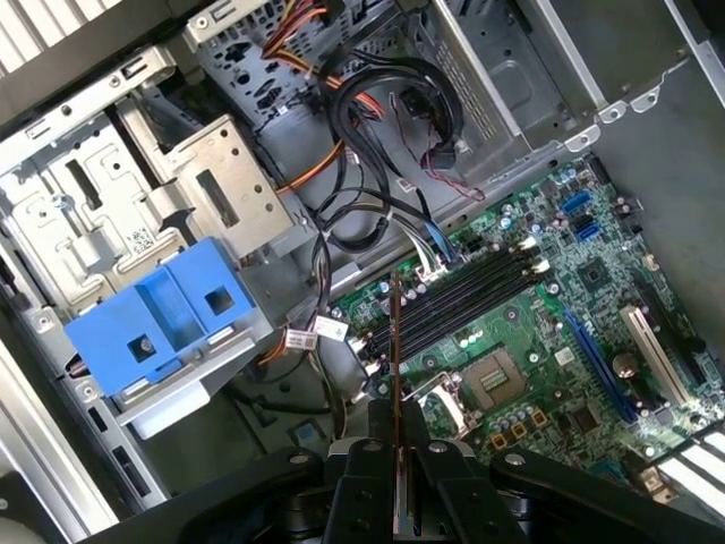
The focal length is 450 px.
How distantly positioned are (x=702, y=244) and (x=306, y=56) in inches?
11.41

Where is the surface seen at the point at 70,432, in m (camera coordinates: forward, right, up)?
(0.208, -0.137, -0.073)

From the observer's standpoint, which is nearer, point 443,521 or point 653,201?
point 443,521

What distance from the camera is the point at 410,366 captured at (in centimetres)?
36.1

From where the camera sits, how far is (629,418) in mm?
358

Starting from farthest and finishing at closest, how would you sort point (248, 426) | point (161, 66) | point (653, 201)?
1. point (248, 426)
2. point (653, 201)
3. point (161, 66)

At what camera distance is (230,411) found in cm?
37.1

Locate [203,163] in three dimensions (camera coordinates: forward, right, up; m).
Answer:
(0.208, -0.074, 0.053)

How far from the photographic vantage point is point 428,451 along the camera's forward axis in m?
0.112

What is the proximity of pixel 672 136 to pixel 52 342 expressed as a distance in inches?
14.02

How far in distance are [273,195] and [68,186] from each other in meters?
0.099

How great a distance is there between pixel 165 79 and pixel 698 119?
275 millimetres

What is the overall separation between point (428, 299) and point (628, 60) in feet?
0.649

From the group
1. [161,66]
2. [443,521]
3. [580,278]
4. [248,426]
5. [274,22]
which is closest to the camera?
[443,521]

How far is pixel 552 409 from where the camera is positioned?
362 mm

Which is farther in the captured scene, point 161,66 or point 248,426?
point 248,426

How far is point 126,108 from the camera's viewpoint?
20.7 centimetres

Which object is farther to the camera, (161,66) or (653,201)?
(653,201)

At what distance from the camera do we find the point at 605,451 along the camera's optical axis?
36.4cm

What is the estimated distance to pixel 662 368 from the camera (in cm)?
34.6

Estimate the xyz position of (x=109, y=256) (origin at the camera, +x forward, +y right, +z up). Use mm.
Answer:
(211, -121, 10)

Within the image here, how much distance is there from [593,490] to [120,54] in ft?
0.772

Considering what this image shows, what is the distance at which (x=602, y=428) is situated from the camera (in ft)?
1.190
